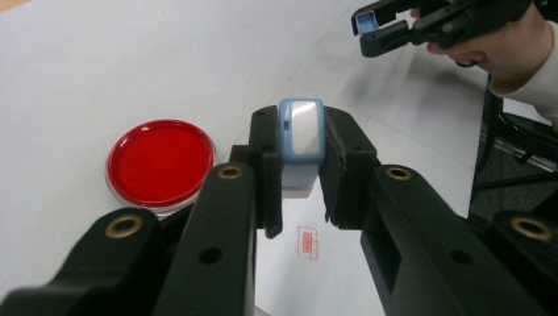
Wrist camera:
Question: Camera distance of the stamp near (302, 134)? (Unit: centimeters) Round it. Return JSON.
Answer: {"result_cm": 10}

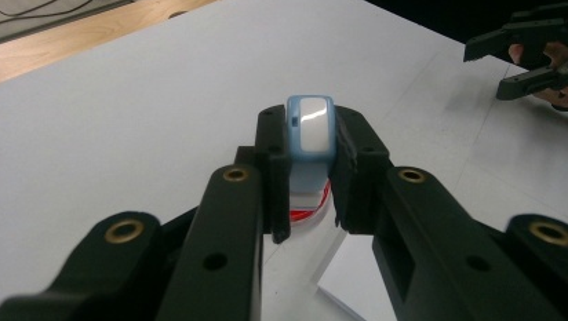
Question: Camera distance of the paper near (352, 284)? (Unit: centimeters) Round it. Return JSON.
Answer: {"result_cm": 20}

